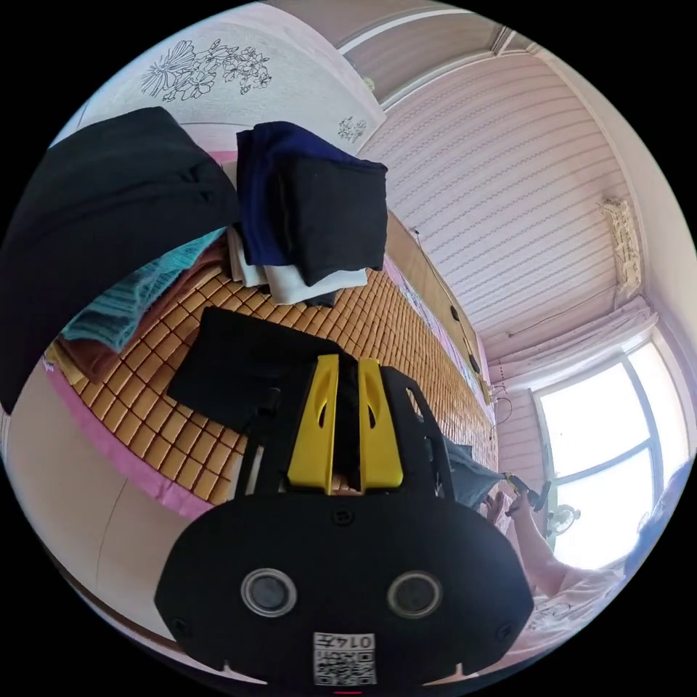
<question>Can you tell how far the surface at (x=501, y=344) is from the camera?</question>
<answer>Looks like 2.28 meters.</answer>
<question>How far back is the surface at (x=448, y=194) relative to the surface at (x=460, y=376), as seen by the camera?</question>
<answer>Something like 0.25 meters.</answer>
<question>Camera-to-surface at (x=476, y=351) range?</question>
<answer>That's 1.85 meters.</answer>
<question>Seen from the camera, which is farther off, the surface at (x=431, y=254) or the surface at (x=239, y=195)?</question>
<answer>The surface at (x=431, y=254), it's more distant.</answer>
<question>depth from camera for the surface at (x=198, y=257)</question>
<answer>The camera is 0.24 meters from the surface at (x=198, y=257).</answer>
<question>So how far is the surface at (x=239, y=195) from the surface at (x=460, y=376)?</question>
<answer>roughly 1.33 meters</answer>
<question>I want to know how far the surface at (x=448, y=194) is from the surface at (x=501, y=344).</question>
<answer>Somewhere around 1.93 meters.</answer>
